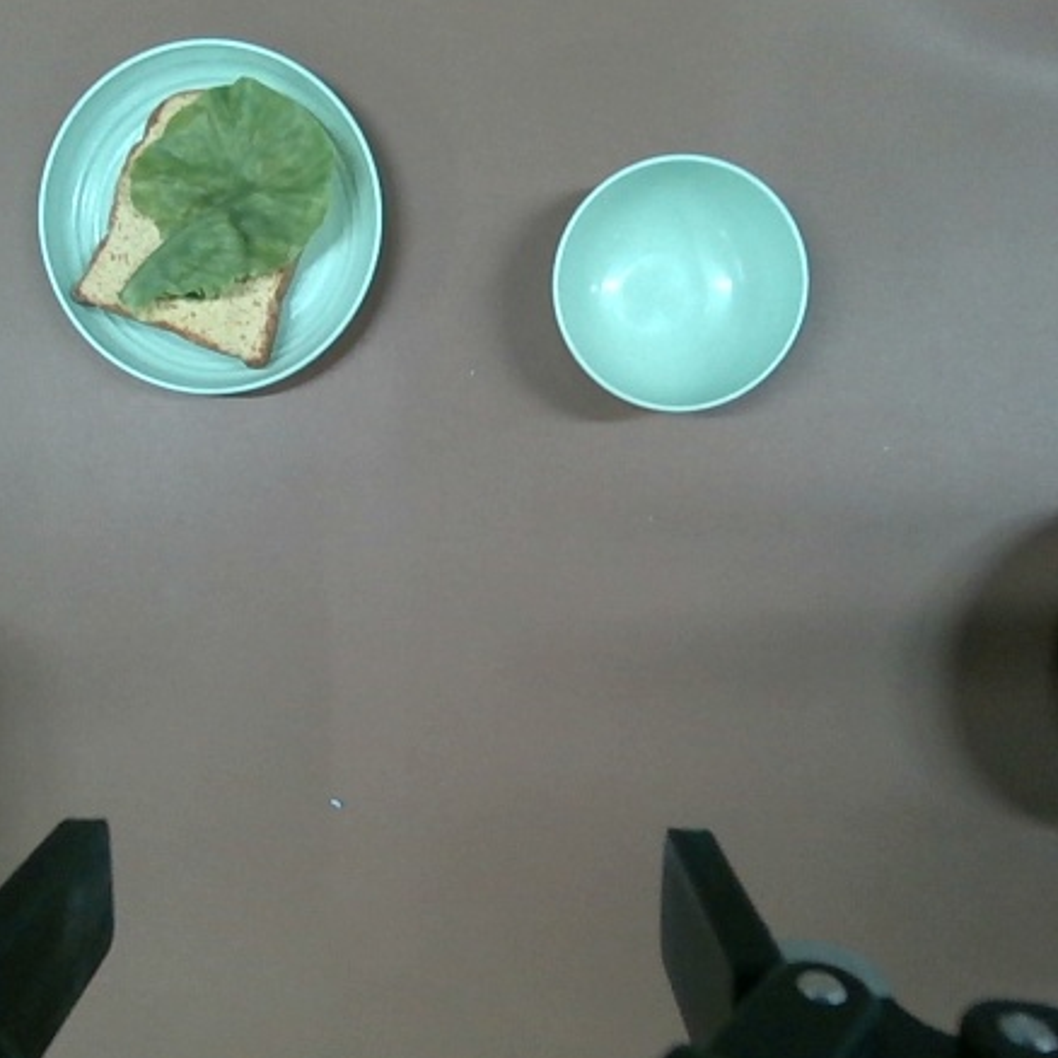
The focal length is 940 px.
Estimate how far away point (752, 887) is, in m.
0.576
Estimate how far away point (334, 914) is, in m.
0.588
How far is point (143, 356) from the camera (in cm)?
55.2
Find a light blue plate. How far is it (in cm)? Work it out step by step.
Pixel: (88, 153)
Edges: (211, 39), (211, 392)
Apparent size = 392 − 39 = 353 px
True size ≈ 19.9 cm
Distance from the camera = focal length × true size / apparent size = 940 × 19.9 / 353 = 53.0 cm
